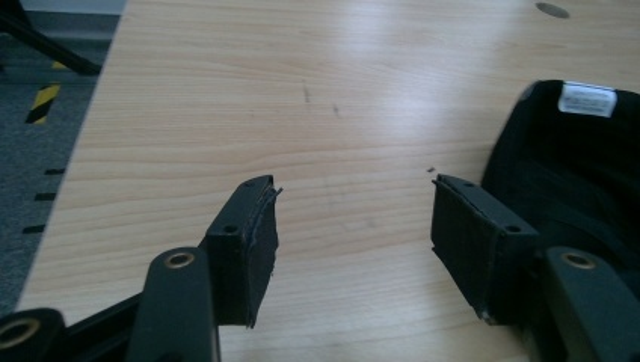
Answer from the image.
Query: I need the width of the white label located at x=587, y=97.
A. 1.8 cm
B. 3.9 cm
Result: A. 1.8 cm
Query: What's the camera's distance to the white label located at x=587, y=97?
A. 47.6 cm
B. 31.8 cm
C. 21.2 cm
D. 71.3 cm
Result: C. 21.2 cm
